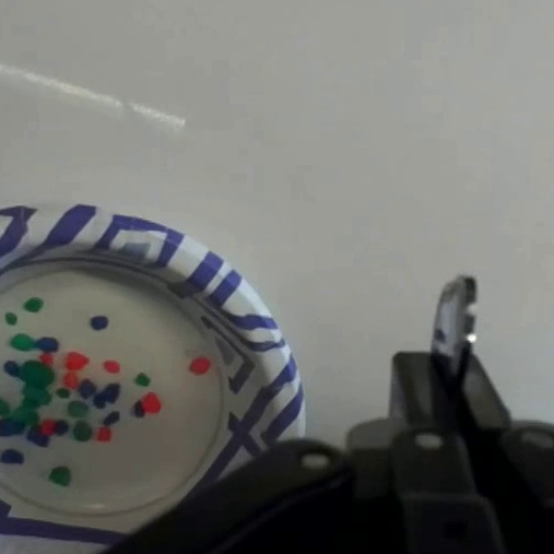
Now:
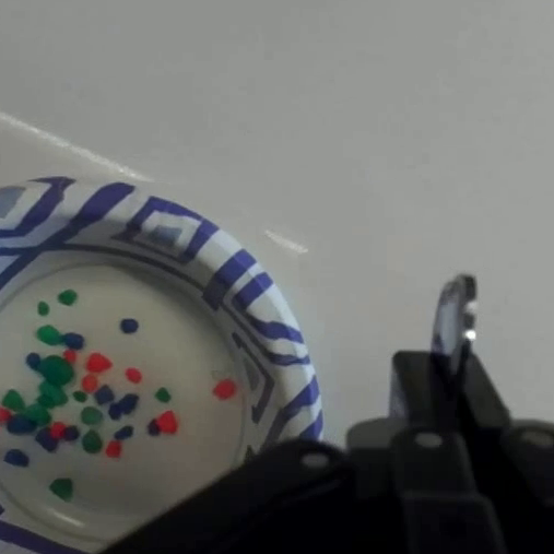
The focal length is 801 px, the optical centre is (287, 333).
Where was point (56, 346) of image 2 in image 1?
[31, 352]
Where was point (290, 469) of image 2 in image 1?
on the gripper
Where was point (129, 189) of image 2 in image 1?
[92, 210]
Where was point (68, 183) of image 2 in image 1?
[29, 213]
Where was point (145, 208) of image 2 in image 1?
[111, 227]
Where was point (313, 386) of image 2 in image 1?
[291, 364]
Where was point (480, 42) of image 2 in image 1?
[399, 11]
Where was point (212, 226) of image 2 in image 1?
[178, 235]
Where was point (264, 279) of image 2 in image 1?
[234, 276]
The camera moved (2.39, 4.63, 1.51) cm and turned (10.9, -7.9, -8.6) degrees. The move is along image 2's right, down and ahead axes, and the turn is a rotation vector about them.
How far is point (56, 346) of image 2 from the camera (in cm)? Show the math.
Match in image 1: (31, 352)
Lens distortion: small
Without the rotation = (31, 352) rotated by (-10.9, 7.9, 8.6) degrees = (133, 473)
Parallax in y = 473 - 346 = 127 px
Pixels from centre = 473 - 333 = 140 px
Depth = (focal length · move down - pixels from centre · move ahead) / parallax = (801 · 4.63 - 140 · 1.51) / 127 = (3708.63 - 211.4) / 127 = 3497.23 / 127 = 27.5 cm
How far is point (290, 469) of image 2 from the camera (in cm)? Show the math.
Match in image 1: it moves with the camera, so can't triangulate
Estimated depth ≈ 11.9 cm
